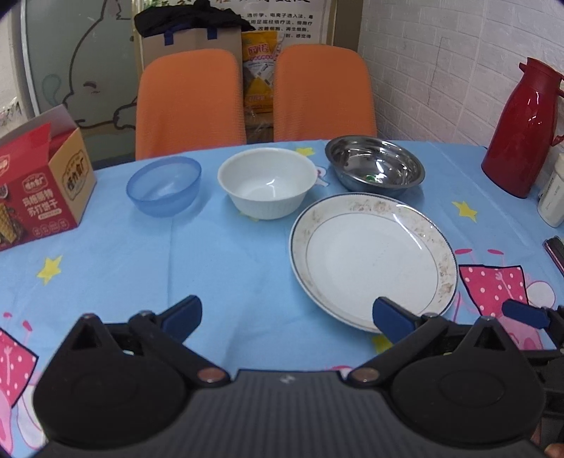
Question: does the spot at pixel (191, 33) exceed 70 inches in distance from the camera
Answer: Nope.

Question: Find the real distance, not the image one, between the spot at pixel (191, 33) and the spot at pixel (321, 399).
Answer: 45.9 inches.

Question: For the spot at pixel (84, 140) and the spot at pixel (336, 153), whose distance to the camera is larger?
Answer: The spot at pixel (84, 140).

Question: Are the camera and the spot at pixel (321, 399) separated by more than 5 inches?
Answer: Nope.

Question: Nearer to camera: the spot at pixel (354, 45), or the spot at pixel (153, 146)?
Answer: The spot at pixel (153, 146).

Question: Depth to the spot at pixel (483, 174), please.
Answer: 17.3 inches.

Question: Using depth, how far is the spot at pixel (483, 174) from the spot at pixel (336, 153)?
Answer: 14.0 inches.

